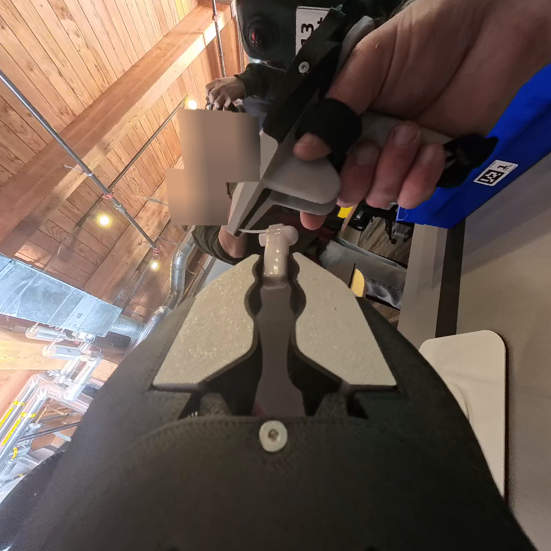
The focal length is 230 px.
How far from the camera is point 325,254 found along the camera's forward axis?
104.3cm

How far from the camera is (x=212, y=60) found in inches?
144.70

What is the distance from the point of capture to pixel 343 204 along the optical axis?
0.179 meters

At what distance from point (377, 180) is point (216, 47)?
5062mm

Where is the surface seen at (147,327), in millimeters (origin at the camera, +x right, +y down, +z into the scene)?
(-1587, 637, 2858)

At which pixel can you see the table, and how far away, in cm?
(492, 283), 31.5 cm

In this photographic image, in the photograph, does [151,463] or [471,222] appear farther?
[471,222]

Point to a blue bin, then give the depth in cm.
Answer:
(506, 155), 31.2 cm

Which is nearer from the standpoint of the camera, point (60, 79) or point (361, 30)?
point (361, 30)

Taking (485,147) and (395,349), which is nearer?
(395,349)

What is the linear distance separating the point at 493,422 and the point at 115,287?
11.344ft

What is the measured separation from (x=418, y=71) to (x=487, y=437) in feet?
1.120

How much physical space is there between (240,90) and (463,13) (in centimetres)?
85.1

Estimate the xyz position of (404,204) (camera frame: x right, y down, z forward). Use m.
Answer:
(0.091, -0.050, 0.164)

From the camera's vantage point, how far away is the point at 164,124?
10.270ft

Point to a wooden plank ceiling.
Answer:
[89,89]

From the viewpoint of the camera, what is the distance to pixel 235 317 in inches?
3.30

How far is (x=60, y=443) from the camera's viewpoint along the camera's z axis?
3.254m

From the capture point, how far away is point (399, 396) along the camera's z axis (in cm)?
6.0

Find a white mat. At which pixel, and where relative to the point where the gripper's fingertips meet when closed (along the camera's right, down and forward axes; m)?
[465, 372], offset (0.248, 0.138, 0.160)

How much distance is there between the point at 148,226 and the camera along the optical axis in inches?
125.93
